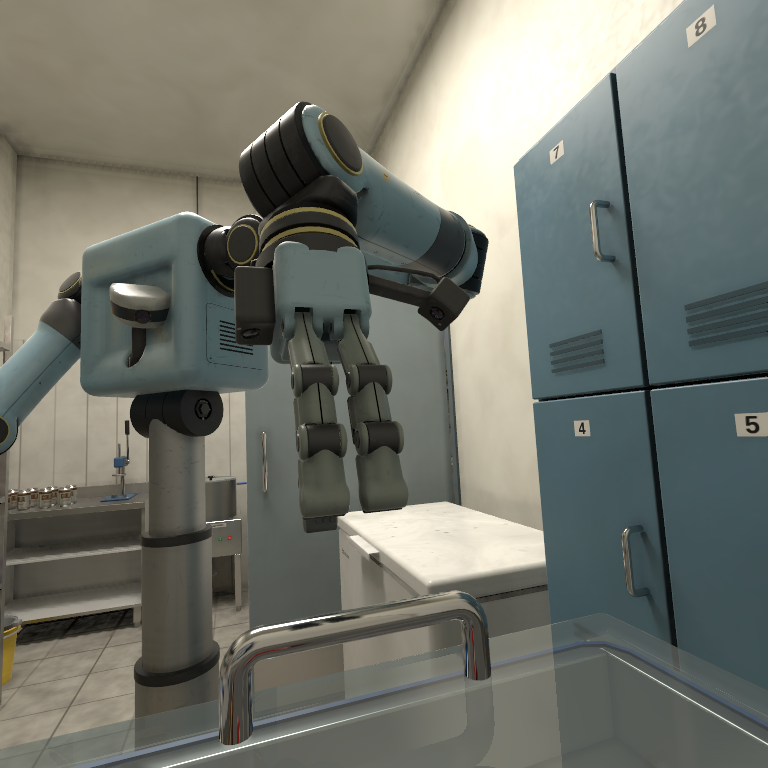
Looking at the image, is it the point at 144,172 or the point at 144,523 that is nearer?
the point at 144,523

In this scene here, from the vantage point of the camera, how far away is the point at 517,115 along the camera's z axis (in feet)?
5.772

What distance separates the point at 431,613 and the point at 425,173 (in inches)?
107.27

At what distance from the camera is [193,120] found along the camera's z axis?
3086 millimetres

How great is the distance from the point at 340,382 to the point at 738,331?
171.4 centimetres

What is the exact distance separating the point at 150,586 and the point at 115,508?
2465mm

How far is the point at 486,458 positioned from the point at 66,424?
3.052m

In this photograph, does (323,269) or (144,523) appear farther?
(144,523)

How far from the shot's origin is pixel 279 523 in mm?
2004

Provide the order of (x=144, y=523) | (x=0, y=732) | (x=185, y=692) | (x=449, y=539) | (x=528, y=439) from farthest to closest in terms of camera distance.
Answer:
1. (x=144, y=523)
2. (x=0, y=732)
3. (x=528, y=439)
4. (x=449, y=539)
5. (x=185, y=692)

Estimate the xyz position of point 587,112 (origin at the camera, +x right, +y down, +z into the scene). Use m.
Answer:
(0.381, -0.508, 0.837)

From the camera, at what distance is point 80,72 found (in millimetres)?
2640

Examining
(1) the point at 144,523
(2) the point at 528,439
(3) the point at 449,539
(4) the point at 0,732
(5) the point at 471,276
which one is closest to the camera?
(5) the point at 471,276

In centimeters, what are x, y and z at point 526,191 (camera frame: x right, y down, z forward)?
(32.2, -43.6, 101.3)

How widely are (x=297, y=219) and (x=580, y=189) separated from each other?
786mm

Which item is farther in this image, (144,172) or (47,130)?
(144,172)

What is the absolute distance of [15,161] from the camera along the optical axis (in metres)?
3.330

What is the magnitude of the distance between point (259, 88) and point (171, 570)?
3030mm

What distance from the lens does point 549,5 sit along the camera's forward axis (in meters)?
1.576

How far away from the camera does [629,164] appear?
751 mm

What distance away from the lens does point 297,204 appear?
26.8 cm

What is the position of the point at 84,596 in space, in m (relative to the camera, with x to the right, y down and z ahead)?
(-2.033, 1.442, 3.037)

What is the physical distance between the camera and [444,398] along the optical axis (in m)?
2.333
